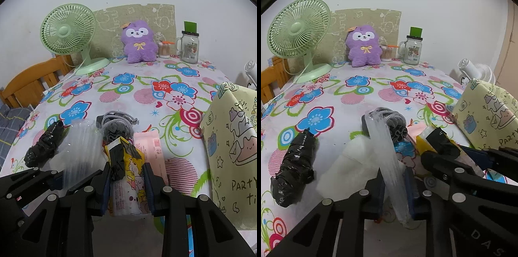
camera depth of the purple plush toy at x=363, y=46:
39.1cm
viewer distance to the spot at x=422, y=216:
5.7cm
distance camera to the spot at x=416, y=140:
11.4cm
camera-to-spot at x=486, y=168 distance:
8.2cm
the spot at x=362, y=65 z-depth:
43.2cm
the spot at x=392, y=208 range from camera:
11.3cm
